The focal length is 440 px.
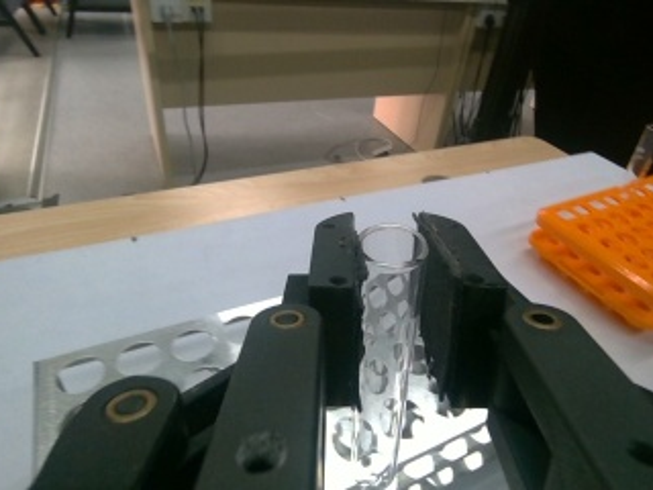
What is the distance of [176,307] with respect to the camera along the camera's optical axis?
32.1 cm

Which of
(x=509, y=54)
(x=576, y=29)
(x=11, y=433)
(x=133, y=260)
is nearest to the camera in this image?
(x=11, y=433)

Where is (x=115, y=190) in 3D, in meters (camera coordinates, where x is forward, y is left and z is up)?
(1.650, 0.775, 0.199)

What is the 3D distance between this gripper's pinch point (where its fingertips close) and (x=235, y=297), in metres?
0.24

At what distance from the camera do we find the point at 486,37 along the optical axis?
1.61 m

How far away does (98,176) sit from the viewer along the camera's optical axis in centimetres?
172.0

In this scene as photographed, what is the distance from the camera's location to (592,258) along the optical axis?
1.122 feet

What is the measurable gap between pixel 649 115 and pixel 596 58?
0.23m

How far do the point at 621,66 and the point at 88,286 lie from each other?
1306 mm

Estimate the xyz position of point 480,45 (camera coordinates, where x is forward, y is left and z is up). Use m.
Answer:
(1.631, -0.577, 0.744)

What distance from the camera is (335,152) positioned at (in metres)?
2.03

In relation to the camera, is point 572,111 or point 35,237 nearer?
point 35,237

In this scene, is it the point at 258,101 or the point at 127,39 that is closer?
the point at 258,101

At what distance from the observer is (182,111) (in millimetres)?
1488

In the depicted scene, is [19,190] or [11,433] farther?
[19,190]

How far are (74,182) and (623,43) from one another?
5.928 ft

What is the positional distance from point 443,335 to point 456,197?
1.361ft

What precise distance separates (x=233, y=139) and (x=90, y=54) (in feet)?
5.41

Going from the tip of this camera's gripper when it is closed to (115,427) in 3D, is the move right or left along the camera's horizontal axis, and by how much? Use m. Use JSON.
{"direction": "left", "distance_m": 0.039}

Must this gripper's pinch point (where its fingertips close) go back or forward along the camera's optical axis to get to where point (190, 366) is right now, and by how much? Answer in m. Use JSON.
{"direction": "forward", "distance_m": 0.085}

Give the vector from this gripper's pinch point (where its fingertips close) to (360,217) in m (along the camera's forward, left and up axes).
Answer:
(0.318, -0.020, 0.029)

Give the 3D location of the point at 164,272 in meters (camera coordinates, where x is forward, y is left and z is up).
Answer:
(0.349, 0.126, -0.022)

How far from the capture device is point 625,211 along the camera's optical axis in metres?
0.39

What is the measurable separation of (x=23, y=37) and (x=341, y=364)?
3571mm

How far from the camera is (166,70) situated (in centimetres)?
138.4

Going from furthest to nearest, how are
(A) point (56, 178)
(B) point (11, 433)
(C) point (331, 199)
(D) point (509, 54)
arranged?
1. (A) point (56, 178)
2. (D) point (509, 54)
3. (C) point (331, 199)
4. (B) point (11, 433)

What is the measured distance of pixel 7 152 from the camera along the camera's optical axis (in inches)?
71.29
